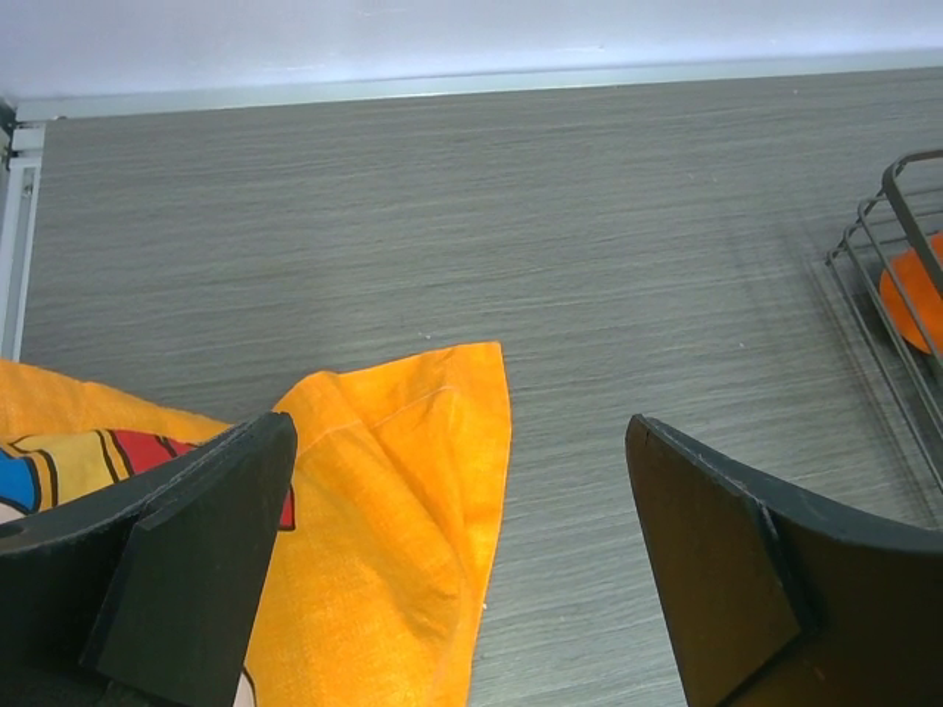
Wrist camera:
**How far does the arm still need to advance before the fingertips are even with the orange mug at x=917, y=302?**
20.8 cm

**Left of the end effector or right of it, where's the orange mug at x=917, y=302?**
Right

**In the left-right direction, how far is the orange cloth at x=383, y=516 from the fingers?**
Left 4.7 cm

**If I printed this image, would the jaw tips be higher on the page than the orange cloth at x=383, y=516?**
Yes

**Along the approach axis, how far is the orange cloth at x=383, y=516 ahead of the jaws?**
6.1 cm

